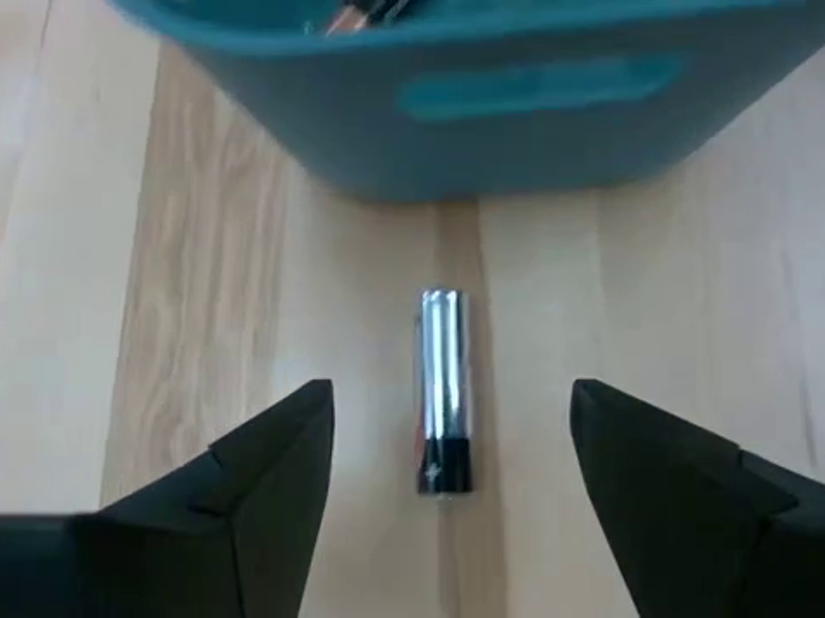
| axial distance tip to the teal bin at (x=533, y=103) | 1.1 cm. |
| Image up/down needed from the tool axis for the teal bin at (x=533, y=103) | Up. |
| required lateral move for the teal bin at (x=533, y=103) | Right. |
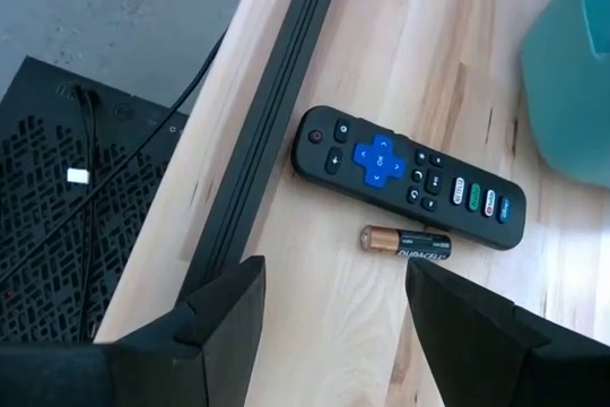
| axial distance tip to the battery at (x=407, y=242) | 7.5 cm. |
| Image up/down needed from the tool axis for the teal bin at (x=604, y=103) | Up. |
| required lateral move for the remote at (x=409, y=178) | Right. |
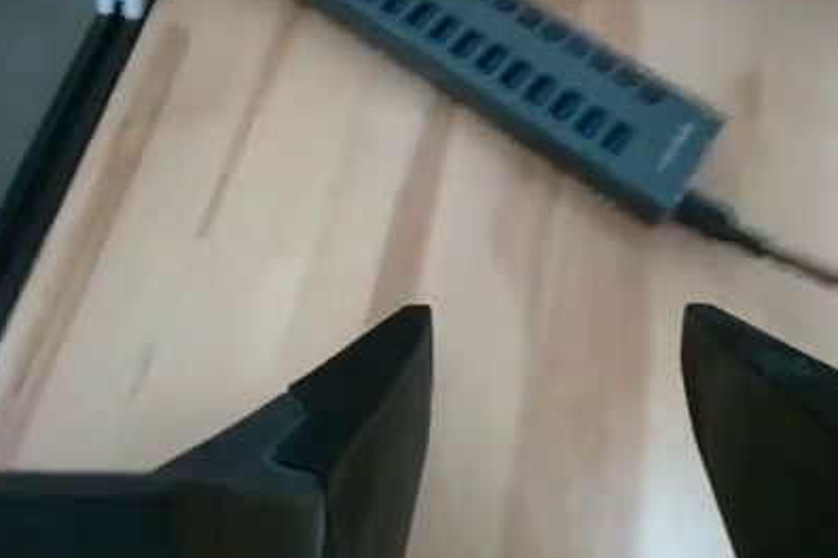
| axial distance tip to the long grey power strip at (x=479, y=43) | 19.5 cm. |
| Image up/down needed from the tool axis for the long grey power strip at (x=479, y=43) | Up. |
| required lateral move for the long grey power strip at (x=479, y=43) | Left. |
